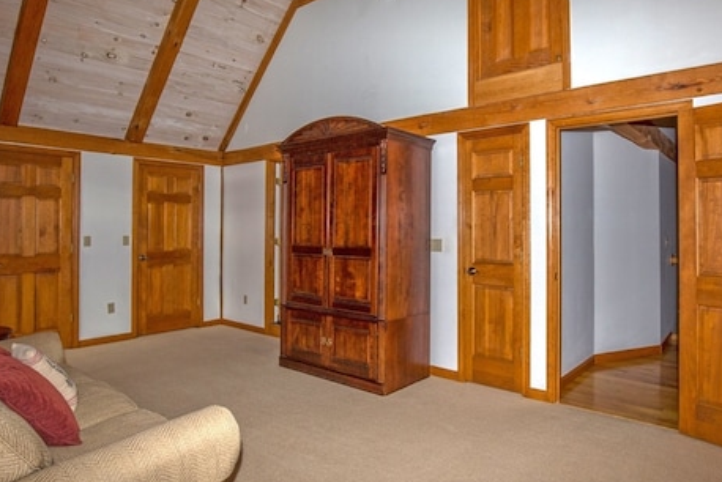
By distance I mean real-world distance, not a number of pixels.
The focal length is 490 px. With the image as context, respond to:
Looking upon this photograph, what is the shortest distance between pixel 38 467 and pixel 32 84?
464 centimetres

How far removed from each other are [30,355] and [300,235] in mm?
2313

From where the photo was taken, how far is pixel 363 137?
3889 mm

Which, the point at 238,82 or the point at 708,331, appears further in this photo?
the point at 238,82

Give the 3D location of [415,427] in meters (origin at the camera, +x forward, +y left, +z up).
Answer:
(3.21, -0.36, -1.18)

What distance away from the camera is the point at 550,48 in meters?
3.55

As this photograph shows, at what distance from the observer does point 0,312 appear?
17.1 ft

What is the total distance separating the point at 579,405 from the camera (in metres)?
3.58

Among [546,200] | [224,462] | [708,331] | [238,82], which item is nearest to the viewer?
[224,462]

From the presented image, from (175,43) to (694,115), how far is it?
467 centimetres

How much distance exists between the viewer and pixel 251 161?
20.6 feet

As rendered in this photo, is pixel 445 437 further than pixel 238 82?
No

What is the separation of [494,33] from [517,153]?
1.03 m

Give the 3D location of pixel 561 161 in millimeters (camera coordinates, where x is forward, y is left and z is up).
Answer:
(3865, -1627, 646)

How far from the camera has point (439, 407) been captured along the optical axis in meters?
3.56

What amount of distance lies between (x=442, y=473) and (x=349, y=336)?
1.58 meters

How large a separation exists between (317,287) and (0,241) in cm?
339

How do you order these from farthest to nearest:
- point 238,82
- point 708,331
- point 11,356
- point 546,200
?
point 238,82, point 546,200, point 708,331, point 11,356

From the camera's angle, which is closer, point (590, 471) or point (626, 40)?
point (590, 471)

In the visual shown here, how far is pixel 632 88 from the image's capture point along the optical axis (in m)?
3.15

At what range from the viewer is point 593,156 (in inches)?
182

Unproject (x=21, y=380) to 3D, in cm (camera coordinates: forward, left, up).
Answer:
(194, 126, -51)

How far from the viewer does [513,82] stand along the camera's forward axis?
3.75 metres
